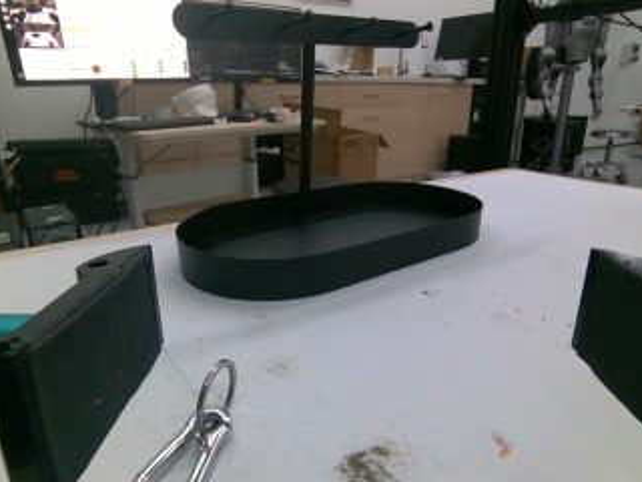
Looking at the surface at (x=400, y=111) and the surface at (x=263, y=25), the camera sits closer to the surface at (x=263, y=25).
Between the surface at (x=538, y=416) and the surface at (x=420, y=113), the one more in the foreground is the surface at (x=538, y=416).
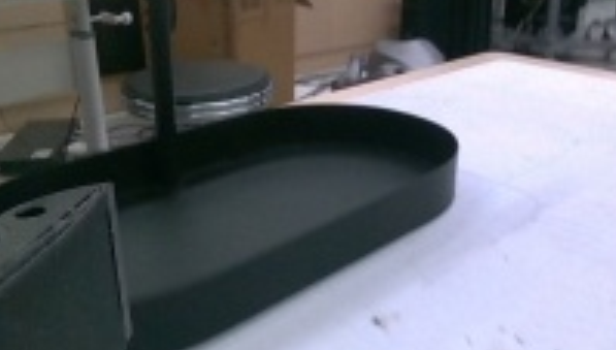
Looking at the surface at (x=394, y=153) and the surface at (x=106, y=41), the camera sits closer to the surface at (x=394, y=153).
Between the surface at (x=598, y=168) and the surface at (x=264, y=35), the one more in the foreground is the surface at (x=598, y=168).
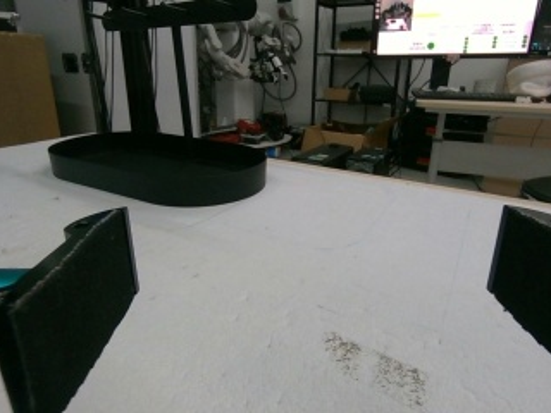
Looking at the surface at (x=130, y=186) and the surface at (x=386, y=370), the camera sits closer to the surface at (x=386, y=370).
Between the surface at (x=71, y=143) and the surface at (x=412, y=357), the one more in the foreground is the surface at (x=412, y=357).
